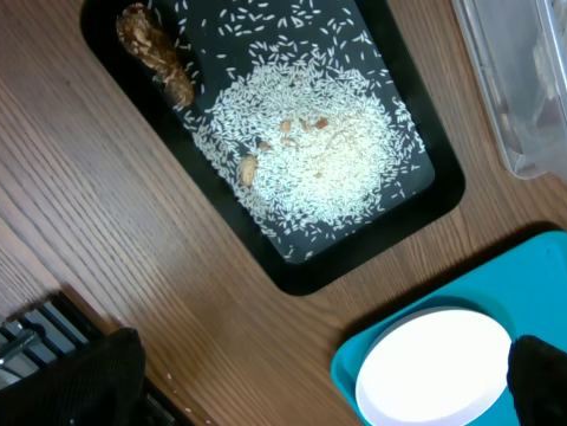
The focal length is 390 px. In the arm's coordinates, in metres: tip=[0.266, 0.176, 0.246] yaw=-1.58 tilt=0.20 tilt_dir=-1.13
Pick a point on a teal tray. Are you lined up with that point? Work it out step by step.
Teal tray: at (530, 288)
Going straight down, the gripper lands at: (276, 148)
Gap right in the picture ~ 0.279 m
Gap up in the picture ~ -0.166 m
Picture right, in the arm's axes = (cos(yaw), sin(yaw)) = (cos(-1.58), sin(-1.58)) = (-0.009, -1.000)
Picture up, in the arm's axes = (-sin(yaw), cos(yaw)) = (1.000, -0.009)
Move = gap right * picture right + gap up * picture up = 0.279 * (-0.009, -1.000) + (-0.166) * (1.000, -0.009) = (-0.169, -0.278) m
New position = tip + move = (0.266, 0.176) + (-0.169, -0.278) = (0.097, -0.102) m
Length of the move = sqrt((-0.169)**2 + (-0.278)**2) = 0.325 m
Lined up (within 0.02 m)? 0.325 >= 0.02, so no
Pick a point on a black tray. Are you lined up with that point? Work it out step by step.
Black tray: at (301, 278)
Going straight down, the gripper lands at: (276, 148)
Gap right in the picture ~ 0.018 m
Gap up in the picture ~ -0.123 m
Picture right, in the arm's axes = (cos(yaw), sin(yaw)) = (cos(-1.58), sin(-1.58)) = (-0.009, -1.000)
Picture up, in the arm's axes = (-sin(yaw), cos(yaw)) = (1.000, -0.009)
Move = gap right * picture right + gap up * picture up = 0.018 * (-0.009, -1.000) + (-0.123) * (1.000, -0.009) = (-0.123, -0.017) m
New position = tip + move = (0.266, 0.176) + (-0.123, -0.017) = (0.143, 0.159) m
Length of the move = sqrt((-0.123)**2 + (-0.017)**2) = 0.124 m
Lined up (within 0.02 m)? 0.124 >= 0.02, so no
